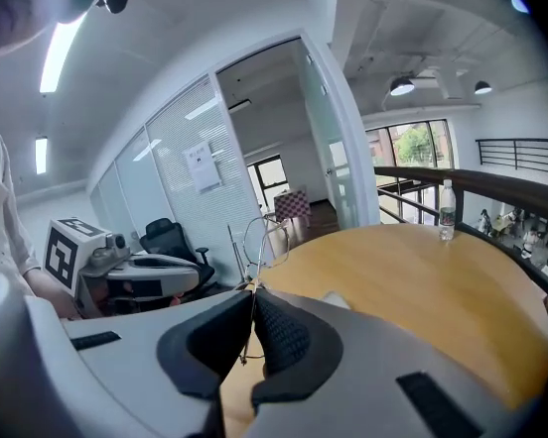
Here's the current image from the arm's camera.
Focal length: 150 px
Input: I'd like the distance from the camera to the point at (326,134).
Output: 150.5 centimetres
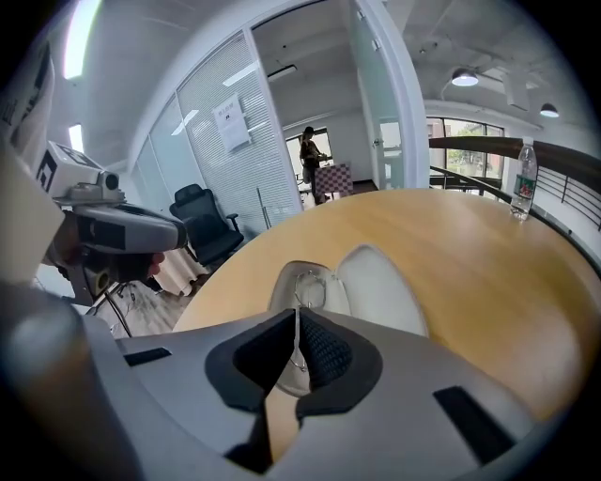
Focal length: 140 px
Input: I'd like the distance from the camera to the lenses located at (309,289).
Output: 18.6 centimetres
